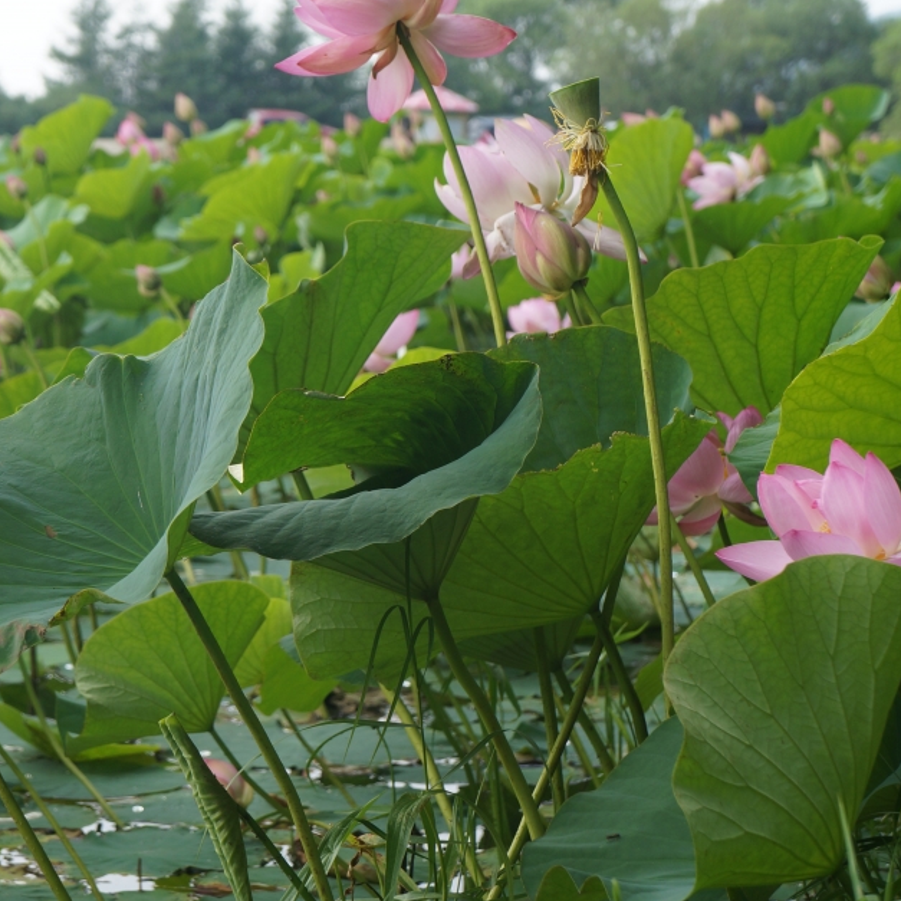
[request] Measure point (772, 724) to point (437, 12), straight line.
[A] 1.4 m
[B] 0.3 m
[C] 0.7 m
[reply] C
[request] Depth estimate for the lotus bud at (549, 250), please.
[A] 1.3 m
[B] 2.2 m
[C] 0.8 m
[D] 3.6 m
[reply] A
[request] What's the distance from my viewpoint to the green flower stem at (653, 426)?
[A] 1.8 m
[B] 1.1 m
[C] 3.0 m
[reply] B
